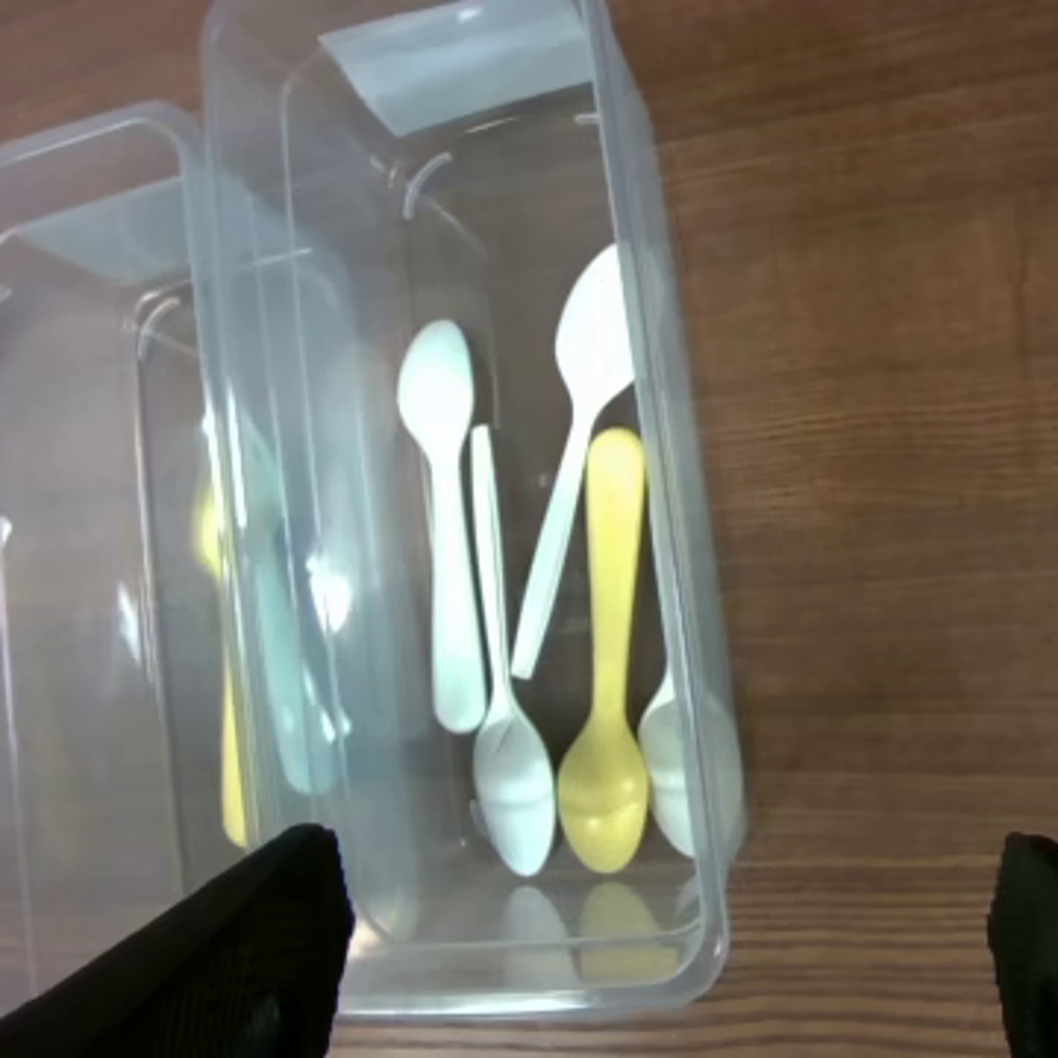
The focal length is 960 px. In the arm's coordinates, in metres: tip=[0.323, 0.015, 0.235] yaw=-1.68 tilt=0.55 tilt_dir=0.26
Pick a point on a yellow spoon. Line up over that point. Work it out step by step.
Yellow spoon: pixel (601, 774)
Spot straight below the gripper: (825, 682)
Error right in the image ≈ -0.079 m
Error up in the image ≈ -0.033 m
Image right, in the arm's axes = (cos(yaw), sin(yaw)) = (cos(-1.68), sin(-1.68)) = (-0.109, -0.994)
Image up, in the arm's axes = (-sin(yaw), cos(yaw)) = (0.994, -0.109)
Move = error right × image right + error up × image up = -0.079 × (-0.109, -0.994) + (-0.033) × (0.994, -0.109) = (-0.024, 0.082) m
New position = tip + move = (0.323, 0.015) + (-0.024, 0.082) = (0.299, 0.097) m
Distance to move = √((-0.024)² + 0.082²) = 0.085 m
Lined up before the move (within 0.02 m)? 0.085 ≥ 0.02, so no
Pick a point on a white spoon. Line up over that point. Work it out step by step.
White spoon: pixel (436, 368)
Spot straight below the gripper: (825, 682)
Error right in the image ≈ -0.149 m
Error up in the image ≈ 0.119 m
Image right, in the arm's axes = (cos(yaw), sin(yaw)) = (cos(-1.68), sin(-1.68)) = (-0.109, -0.994)
Image up, in the arm's axes = (-sin(yaw), cos(yaw)) = (0.994, -0.109)
Move = error right × image right + error up × image up = -0.149 × (-0.109, -0.994) + 0.119 × (0.994, -0.109) = (0.135, 0.135) m
New position = tip + move = (0.323, 0.015) + (0.135, 0.135) = (0.458, 0.150) m
Distance to move = √(0.135² + 0.135²) = 0.191 m
Lined up before the move (within 0.02 m)? 0.191 ≥ 0.02, so no
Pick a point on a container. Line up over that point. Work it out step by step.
Container: pixel (412, 174)
Spot straight below the gripper: (825, 682)
Error right in the image ≈ -0.165 m
Error up in the image ≈ 0.203 m
Image right, in the arm's axes = (cos(yaw), sin(yaw)) = (cos(-1.68), sin(-1.68)) = (-0.109, -0.994)
Image up, in the arm's axes = (-sin(yaw), cos(yaw)) = (0.994, -0.109)
Move = error right × image right + error up × image up = -0.165 × (-0.109, -0.994) + 0.203 × (0.994, -0.109) = (0.220, 0.142) m
New position = tip + move = (0.323, 0.015) + (0.220, 0.142) = (0.543, 0.157) m
Distance to move = √(0.220² + 0.142²) = 0.262 m
Lined up before the move (within 0.02 m)? 0.262 ≥ 0.02, so no
